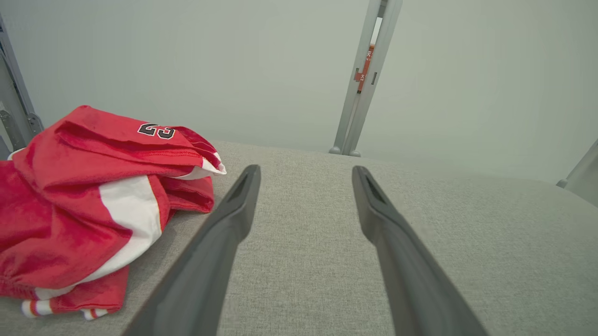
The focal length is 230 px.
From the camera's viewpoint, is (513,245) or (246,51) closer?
(513,245)

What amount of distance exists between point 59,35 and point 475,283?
1.029 meters

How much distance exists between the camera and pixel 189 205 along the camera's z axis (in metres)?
0.254

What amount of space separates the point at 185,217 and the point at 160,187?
0.059 metres

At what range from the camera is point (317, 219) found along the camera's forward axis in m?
0.285

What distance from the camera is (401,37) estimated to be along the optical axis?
1.986 ft

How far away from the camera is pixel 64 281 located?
14.6 cm

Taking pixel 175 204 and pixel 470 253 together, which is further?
pixel 470 253

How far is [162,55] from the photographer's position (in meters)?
0.618

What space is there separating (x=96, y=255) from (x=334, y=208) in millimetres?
245

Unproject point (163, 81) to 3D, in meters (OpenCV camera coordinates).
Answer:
(-0.395, -0.228, 0.653)

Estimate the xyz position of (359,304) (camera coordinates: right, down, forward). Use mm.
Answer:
(56, 132, 205)

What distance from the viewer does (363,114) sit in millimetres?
716

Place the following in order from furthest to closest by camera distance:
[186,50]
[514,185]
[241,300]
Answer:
[186,50] > [514,185] > [241,300]

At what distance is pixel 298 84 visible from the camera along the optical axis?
2.200 feet

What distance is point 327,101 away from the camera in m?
0.698

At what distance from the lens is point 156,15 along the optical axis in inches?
22.42

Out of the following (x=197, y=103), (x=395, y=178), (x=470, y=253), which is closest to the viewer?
(x=470, y=253)

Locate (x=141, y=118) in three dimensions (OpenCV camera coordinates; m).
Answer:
(-0.496, -0.130, 0.705)

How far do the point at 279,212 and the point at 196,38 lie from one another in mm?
563

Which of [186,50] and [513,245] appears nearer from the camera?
[513,245]

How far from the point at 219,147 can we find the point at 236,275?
259mm

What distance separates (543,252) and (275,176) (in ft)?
1.277
